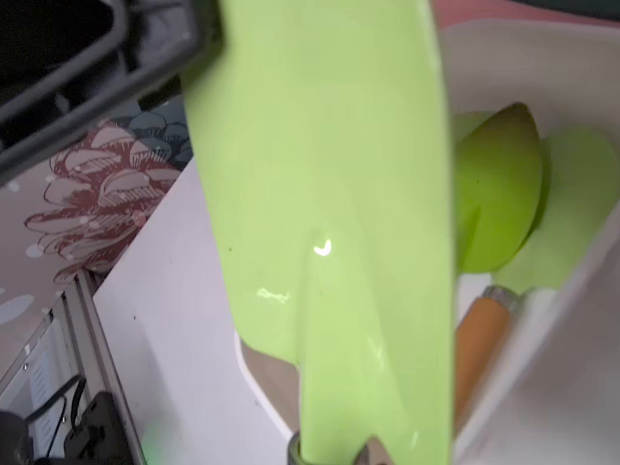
- I'm checking: the green shovel @ 335,191 further than 0.1 m from the camera? (Y/N)
- N
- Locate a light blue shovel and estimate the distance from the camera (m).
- There isn't a light blue shovel in this view.
- Range to point 65,84? [m] Roughly is fine. Tell me briefly.
- Estimated at 0.07 m.
- How far back from the lens is point 578,14? [m] Roughly is fine. Tell me briefly.
- The camera is 0.28 m from point 578,14.
